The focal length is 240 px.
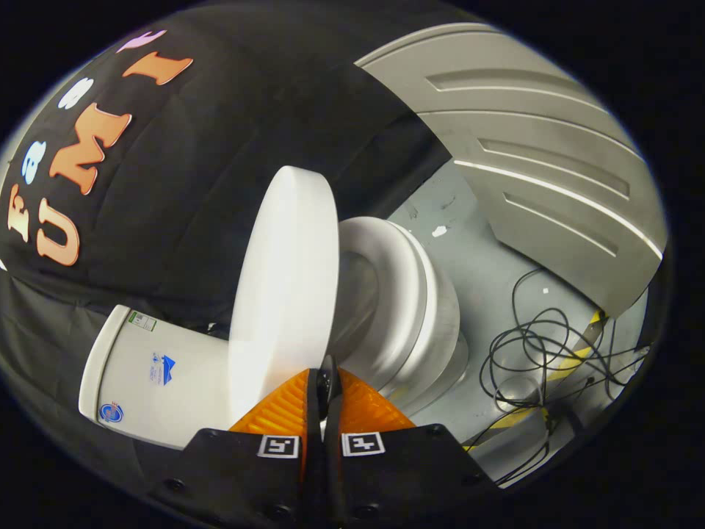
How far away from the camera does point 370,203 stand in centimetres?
115.1

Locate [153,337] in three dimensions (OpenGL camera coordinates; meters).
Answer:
(-0.464, -0.201, -0.382)

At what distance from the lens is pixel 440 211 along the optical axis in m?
0.933

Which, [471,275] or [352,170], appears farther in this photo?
[352,170]

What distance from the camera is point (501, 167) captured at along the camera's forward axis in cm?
26.8

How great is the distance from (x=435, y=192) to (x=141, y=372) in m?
1.282

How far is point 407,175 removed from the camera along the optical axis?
1.136 metres

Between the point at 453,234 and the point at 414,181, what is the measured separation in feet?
1.653

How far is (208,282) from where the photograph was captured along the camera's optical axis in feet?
3.343

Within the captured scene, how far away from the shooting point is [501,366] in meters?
0.430

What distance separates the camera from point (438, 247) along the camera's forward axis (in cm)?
82.6

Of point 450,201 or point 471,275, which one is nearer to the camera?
point 471,275

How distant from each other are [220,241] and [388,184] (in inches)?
33.90

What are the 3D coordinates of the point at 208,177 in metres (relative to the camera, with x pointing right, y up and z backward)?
(-0.552, 0.402, -0.742)

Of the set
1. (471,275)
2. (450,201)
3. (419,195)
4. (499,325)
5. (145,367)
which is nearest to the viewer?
(145,367)

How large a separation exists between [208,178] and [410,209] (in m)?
0.903

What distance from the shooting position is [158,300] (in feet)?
3.015

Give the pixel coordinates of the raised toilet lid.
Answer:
[285, 294]
